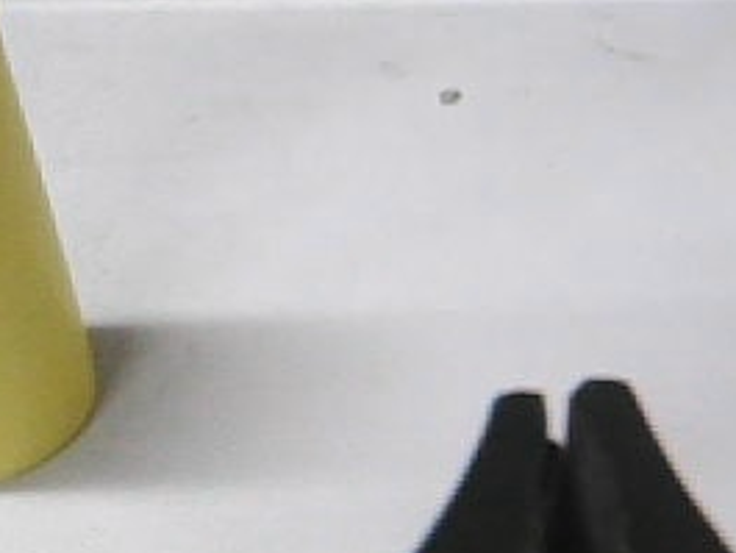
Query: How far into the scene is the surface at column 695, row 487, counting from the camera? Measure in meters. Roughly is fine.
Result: 0.40 m
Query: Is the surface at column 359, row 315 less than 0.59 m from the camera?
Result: Yes
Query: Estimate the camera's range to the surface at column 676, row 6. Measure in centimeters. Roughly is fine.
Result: 57 cm
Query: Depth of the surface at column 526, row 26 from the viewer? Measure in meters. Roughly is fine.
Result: 0.57 m
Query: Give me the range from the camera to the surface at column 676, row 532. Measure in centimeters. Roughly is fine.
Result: 9 cm
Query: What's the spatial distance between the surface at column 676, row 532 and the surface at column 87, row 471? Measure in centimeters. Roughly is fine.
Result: 35 cm
